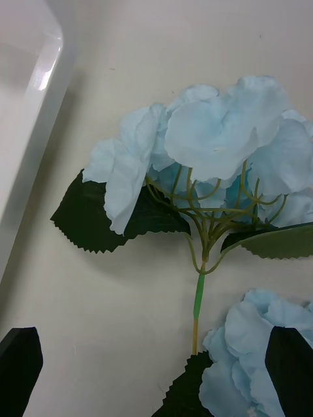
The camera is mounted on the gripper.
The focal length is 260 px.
Q: I want to know how far the point at <71, 91> is from the point at <60, 141>. Answer in mm.
A: 41 millimeters
Q: Estimate depth: the point at <87, 357>. Answer in mm.
A: 197 millimeters
Q: What depth would a depth sensor at the camera report for the point at <60, 141>? Answer in mm.
A: 198 millimeters
Q: What's the length of the vector from the point at <212, 73> to the point at <87, 357>? Answer in mm.
A: 250 millimeters
Q: how far between the point at <208, 22> and the point at <68, 13>
Answer in mm.
A: 115 millimeters
Q: The point at <49, 292> — depth? Answer in mm.
A: 194 millimeters
Q: Quick one: depth of the point at <68, 13>? Answer in mm.
A: 200 millimeters
